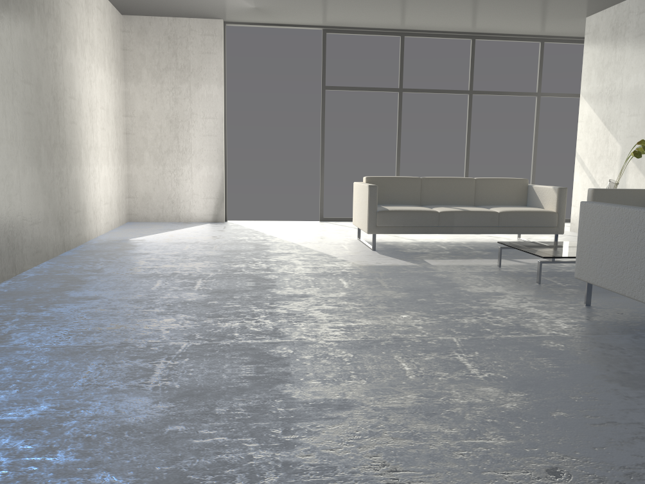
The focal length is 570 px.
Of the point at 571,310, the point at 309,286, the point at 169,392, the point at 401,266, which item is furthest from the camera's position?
the point at 401,266

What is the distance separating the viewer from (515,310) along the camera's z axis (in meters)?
3.12

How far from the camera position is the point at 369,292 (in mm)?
3505

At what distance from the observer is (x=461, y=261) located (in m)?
4.68

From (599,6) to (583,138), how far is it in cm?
143

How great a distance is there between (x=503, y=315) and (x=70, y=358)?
209 cm

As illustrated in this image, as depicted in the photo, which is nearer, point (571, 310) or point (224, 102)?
point (571, 310)

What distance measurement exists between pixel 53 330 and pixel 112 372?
681mm

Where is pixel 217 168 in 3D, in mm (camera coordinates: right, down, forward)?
(-1332, -936, 7221)

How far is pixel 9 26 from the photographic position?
371cm

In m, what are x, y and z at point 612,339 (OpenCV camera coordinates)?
(1.34, 0.45, 2.63)

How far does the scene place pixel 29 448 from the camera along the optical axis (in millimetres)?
1551

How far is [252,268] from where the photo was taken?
4222 mm

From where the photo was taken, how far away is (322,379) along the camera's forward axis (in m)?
2.08

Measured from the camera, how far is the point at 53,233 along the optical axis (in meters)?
4.52

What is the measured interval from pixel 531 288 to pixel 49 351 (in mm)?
2826

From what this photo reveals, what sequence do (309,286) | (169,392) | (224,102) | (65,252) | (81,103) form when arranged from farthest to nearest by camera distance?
1. (224,102)
2. (81,103)
3. (65,252)
4. (309,286)
5. (169,392)

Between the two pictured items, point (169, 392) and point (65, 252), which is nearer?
point (169, 392)

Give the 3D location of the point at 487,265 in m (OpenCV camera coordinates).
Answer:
(1.31, 0.18, 4.52)

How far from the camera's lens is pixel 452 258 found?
483cm

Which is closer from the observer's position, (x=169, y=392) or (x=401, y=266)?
(x=169, y=392)

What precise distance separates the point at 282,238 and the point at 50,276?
253 centimetres

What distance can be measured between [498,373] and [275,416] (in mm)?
909
